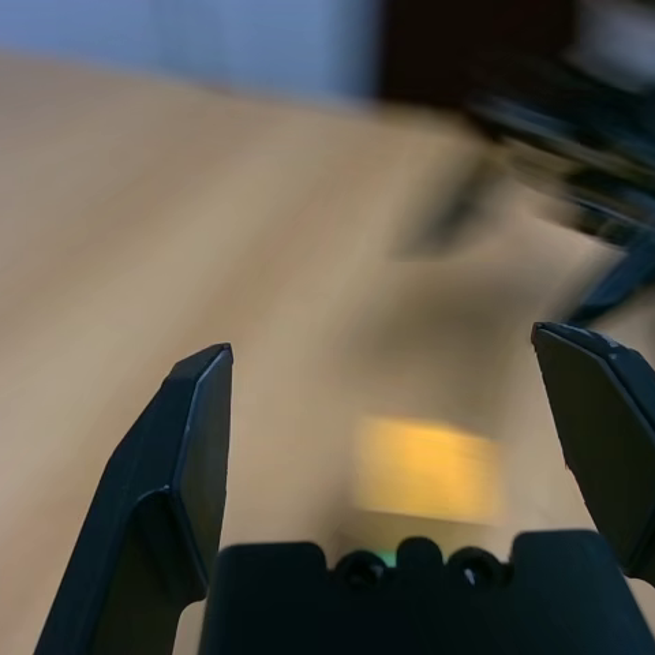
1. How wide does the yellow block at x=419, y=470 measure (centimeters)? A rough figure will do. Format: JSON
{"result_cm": 9}
